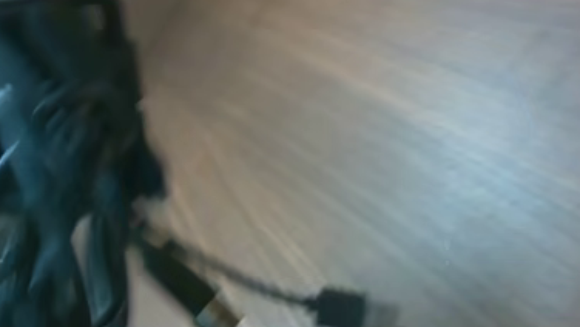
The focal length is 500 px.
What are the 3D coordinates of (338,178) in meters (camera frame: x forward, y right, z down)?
(0.412, 0.041, 0.013)

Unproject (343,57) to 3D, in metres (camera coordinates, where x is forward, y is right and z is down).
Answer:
(0.480, 0.051, -0.099)

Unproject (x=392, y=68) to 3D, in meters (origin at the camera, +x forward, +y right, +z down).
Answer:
(0.429, 0.088, -0.080)

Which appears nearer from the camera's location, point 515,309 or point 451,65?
point 515,309

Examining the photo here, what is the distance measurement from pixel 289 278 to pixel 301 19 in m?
0.299

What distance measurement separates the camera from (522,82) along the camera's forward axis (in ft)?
1.105

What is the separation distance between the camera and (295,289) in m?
0.388

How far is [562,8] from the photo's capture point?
34.3cm

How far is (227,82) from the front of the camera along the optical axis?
608 mm

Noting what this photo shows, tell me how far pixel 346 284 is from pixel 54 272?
0.830 feet

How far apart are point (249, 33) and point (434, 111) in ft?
1.048

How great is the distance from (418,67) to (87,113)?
314mm

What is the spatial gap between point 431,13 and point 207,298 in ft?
1.132

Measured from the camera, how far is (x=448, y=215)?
0.328 m

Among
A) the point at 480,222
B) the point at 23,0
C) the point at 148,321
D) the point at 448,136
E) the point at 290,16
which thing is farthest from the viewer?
the point at 290,16

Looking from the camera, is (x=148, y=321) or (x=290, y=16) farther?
(x=290, y=16)

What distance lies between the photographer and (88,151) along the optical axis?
0.457 feet

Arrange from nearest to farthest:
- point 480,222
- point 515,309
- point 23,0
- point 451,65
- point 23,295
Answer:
point 23,295
point 23,0
point 515,309
point 480,222
point 451,65

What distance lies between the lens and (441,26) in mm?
413

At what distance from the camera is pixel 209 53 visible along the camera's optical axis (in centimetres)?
68.0

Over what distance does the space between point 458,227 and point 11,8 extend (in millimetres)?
265

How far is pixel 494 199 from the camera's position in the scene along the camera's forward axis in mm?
311

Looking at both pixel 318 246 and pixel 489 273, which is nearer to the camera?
pixel 489 273
